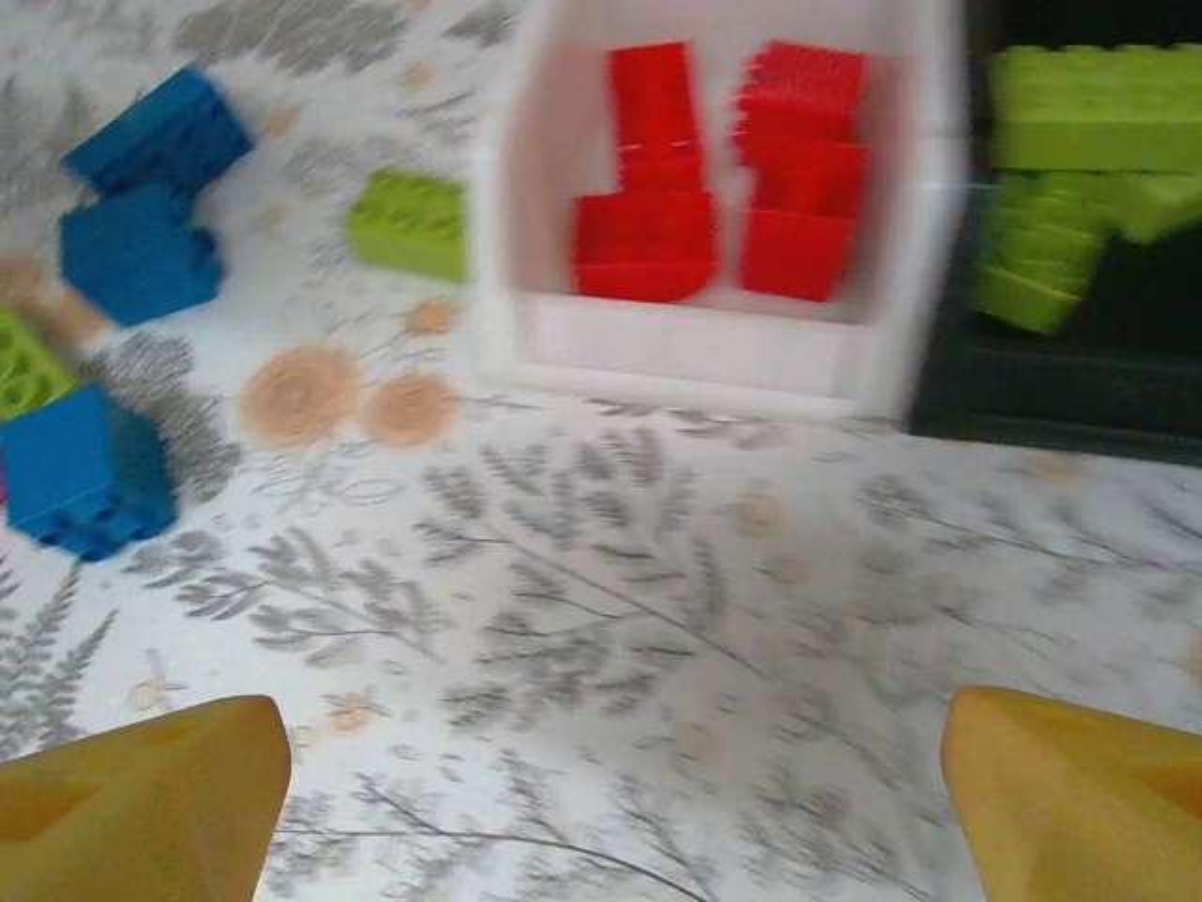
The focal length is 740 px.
With scissors working up from the picture's bottom, which of the blue brick at 85,461 or the lime green brick at 406,217 do they reach first? The blue brick.
If a push sent the lime green brick at 406,217 sliding away from the blue brick at 85,461, which direction would it head from the camera's viewpoint, left or right? Right.
If you cut the photo vertically between the blue lego at 177,136 and the lime green brick at 406,217, would the lime green brick at 406,217 be on the left-hand piece? No.
